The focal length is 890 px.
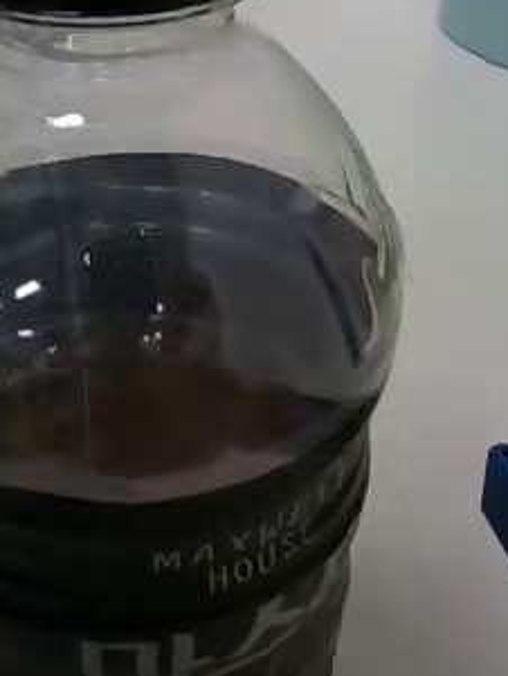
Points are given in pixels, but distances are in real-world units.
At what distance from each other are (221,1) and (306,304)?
0.034 m

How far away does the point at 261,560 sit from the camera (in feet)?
0.359

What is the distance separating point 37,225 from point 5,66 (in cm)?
1.9

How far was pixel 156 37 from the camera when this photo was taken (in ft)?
0.296

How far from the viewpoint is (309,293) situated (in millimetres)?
99

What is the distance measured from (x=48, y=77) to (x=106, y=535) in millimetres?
51

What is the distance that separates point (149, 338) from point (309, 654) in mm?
65

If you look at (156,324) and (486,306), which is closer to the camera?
(156,324)

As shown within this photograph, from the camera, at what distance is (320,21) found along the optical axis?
0.496 m

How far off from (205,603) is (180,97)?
0.059 meters

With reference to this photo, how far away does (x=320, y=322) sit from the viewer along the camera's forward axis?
0.101m

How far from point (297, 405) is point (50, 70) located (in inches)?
1.81

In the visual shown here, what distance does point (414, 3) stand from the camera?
0.521m

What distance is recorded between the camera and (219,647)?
11.6 cm

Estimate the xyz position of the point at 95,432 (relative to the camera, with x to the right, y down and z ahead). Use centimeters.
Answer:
(-1.7, 1.0, 9.5)

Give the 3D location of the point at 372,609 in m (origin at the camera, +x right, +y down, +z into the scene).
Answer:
(0.027, 0.062, 0.218)

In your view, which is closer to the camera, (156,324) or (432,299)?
(156,324)

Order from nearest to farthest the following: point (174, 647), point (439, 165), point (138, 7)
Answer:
point (138, 7), point (174, 647), point (439, 165)

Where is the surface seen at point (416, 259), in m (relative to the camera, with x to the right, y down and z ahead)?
(0.058, -0.029, 0.324)

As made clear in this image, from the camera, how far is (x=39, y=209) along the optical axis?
3.63 inches

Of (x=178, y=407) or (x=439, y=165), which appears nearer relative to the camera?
(x=178, y=407)

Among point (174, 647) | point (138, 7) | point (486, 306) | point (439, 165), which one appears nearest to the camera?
point (138, 7)

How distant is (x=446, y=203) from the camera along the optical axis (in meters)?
0.352
